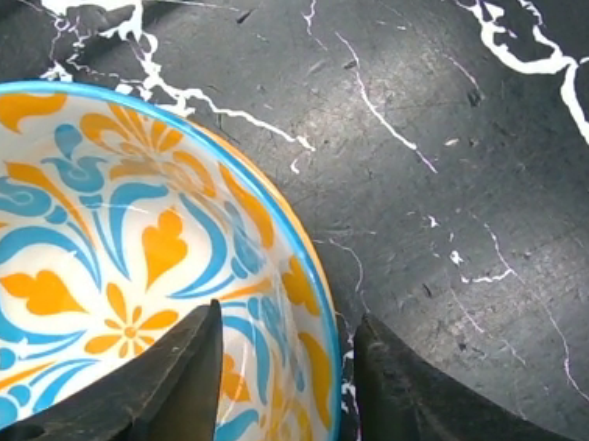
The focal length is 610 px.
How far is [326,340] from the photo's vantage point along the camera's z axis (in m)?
0.131

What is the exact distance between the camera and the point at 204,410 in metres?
0.130

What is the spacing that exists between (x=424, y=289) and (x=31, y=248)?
4.65 inches

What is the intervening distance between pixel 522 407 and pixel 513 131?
8.7 cm

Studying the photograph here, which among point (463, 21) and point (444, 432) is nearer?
point (444, 432)

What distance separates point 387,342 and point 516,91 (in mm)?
110

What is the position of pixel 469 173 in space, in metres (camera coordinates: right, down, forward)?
(0.055, -0.014, 0.192)

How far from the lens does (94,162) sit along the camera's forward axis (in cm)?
15.5

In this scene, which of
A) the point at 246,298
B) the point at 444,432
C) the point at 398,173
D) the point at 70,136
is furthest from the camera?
the point at 398,173

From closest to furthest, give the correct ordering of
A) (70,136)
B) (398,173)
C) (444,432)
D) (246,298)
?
(444,432) < (70,136) < (246,298) < (398,173)

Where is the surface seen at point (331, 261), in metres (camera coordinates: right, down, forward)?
(0.012, 0.013, 0.192)

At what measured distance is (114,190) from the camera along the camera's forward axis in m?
0.167

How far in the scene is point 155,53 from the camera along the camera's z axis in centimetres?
19.7

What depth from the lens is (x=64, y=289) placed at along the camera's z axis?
0.589 ft

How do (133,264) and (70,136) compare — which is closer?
(70,136)

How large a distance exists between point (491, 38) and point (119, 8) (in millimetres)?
118

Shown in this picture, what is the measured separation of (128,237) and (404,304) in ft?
0.284

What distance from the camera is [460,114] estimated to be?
0.193 metres

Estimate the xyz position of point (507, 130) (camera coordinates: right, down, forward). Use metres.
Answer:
(0.067, -0.028, 0.193)

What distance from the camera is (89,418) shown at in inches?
3.23

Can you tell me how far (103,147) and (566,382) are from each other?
0.503 ft

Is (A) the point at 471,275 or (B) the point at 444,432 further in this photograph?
(A) the point at 471,275

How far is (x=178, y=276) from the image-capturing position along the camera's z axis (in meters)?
0.180
